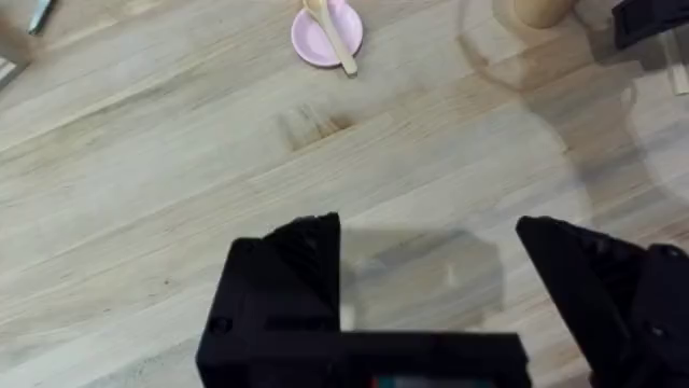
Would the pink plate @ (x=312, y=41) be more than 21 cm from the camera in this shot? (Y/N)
Y.
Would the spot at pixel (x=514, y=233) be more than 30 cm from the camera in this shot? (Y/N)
Y.
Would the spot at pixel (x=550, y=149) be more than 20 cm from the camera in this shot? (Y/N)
Y.
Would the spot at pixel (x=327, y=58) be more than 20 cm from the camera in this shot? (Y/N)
Y.
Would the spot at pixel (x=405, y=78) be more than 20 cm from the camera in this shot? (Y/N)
Y.
